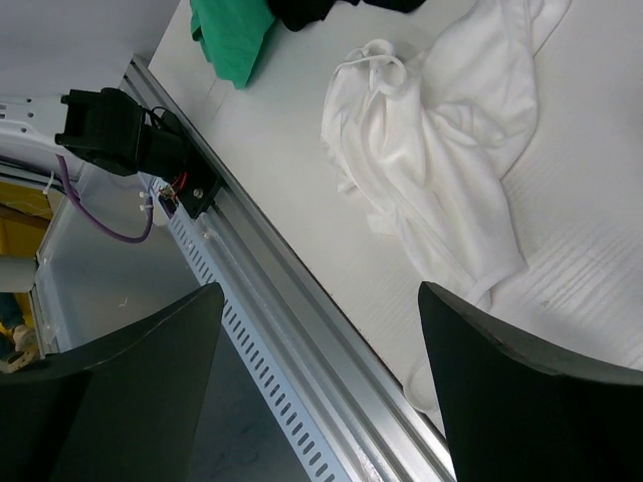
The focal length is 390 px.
Find the distance between the point at [265, 296] and the camera.
Answer: ~426 mm
Find the distance between the point at [111, 465] and the camera.
Answer: ~76 mm
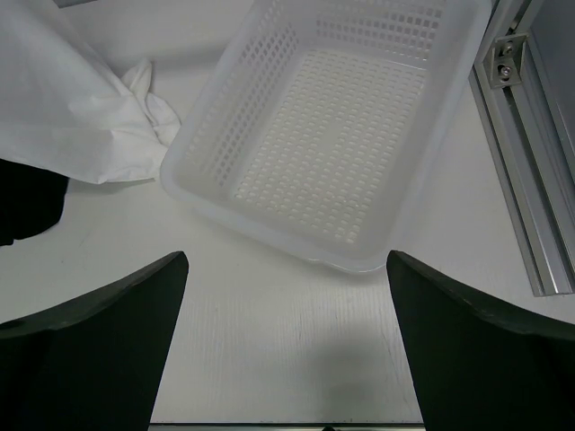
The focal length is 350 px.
Find the distance between the point at [191, 314] and the camera.
Answer: ~432 mm
Find the distance between the point at [92, 280] and the camera.
Answer: ~473 mm
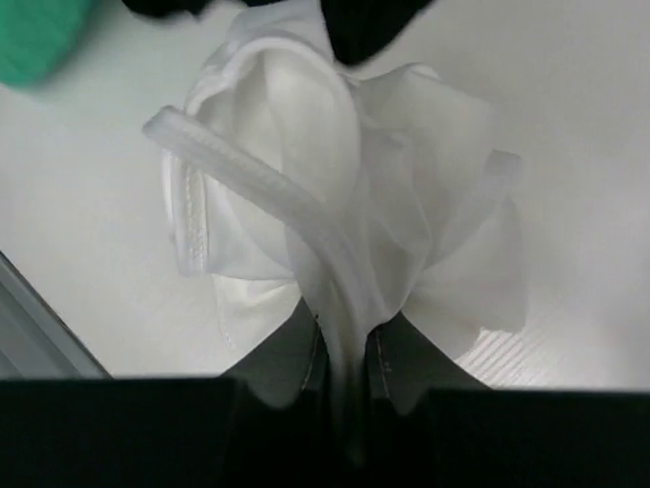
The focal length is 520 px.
Find the distance between the point at [608, 150] and the camera.
Answer: ~300 mm
Find the distance between the point at [439, 370] and the camera.
Answer: ~81 mm
